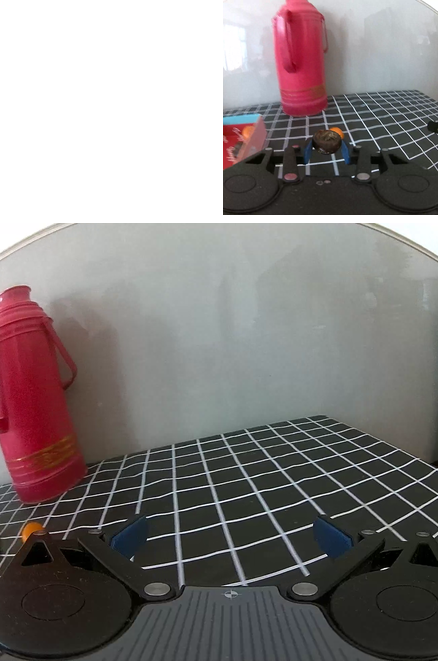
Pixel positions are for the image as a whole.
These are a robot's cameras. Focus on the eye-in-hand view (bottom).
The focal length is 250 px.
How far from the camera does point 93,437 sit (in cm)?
46.7

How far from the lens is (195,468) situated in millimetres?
373

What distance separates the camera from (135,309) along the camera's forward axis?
1.365 feet

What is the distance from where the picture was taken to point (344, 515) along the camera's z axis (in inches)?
8.60

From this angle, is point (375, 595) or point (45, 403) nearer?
point (375, 595)

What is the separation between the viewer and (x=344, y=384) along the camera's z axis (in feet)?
1.763

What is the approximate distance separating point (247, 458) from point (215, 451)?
68mm

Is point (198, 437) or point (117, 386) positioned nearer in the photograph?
point (117, 386)

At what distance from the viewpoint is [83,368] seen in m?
0.427

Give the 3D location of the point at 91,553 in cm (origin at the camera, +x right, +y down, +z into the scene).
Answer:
(-4.3, 3.6, 7.0)

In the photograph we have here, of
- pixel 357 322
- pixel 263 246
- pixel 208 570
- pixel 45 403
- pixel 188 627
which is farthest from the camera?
pixel 357 322

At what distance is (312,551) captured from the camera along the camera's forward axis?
18.6 centimetres

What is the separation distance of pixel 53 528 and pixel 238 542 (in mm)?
238

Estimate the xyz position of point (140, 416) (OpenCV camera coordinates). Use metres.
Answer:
(-0.154, -0.050, 0.476)

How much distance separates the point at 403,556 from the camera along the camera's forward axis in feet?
0.192

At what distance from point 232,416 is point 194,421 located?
77 millimetres

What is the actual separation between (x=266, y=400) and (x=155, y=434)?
237mm

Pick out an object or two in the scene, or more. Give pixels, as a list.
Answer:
- orange fruit (31,528)
